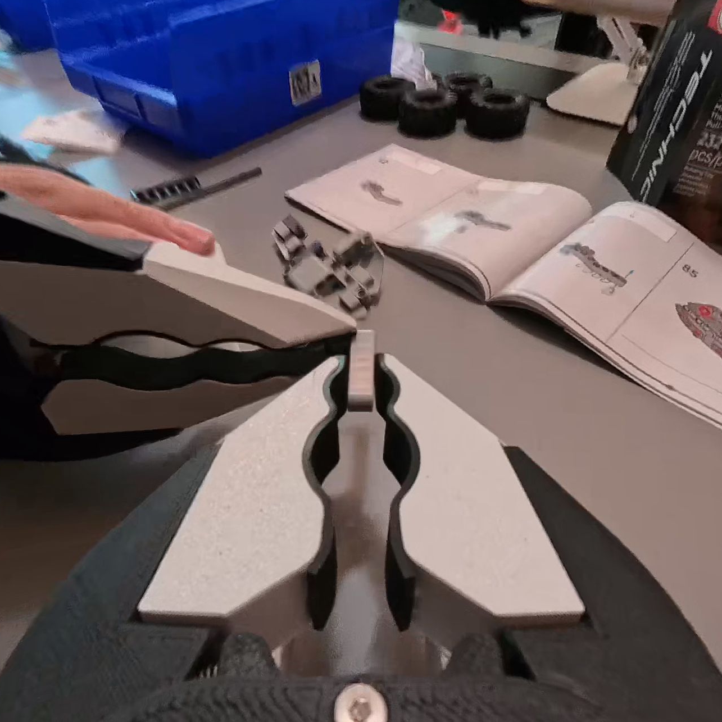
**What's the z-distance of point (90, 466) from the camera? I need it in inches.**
Approximately 8.2 inches

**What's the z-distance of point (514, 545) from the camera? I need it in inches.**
Approximately 2.8 inches

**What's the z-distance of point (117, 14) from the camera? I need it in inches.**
Approximately 19.4 inches

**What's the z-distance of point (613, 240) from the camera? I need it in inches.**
Approximately 11.1 inches

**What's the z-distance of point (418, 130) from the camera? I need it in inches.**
Approximately 17.4 inches

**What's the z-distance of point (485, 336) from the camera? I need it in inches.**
Approximately 10.1 inches

